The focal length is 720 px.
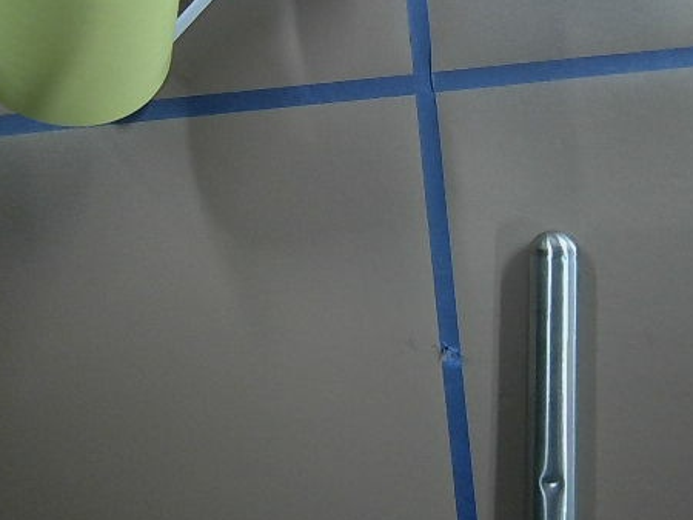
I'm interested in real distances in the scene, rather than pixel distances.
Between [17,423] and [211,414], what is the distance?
0.094 meters

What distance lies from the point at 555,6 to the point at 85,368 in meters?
0.288

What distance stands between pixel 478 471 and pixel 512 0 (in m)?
0.232

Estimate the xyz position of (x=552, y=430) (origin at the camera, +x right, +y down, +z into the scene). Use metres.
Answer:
(0.097, 0.080, 0.340)

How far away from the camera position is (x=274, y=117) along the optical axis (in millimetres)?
345

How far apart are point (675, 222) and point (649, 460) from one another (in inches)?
4.74

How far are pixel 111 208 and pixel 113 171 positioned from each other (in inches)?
0.70

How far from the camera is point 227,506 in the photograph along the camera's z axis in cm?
36.0

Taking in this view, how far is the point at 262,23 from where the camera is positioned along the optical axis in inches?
13.43

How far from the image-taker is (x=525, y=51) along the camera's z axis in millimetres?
343

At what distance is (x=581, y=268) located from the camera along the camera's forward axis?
35.2cm

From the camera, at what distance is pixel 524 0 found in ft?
1.120

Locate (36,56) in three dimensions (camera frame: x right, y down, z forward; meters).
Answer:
(-0.095, -0.063, 0.219)

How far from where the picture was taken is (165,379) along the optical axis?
13.96 inches

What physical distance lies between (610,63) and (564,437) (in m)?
0.182

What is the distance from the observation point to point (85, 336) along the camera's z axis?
0.352 metres

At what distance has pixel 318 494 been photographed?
1.182 feet

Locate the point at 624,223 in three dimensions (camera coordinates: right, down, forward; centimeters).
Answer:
(13.7, -1.8, 35.1)
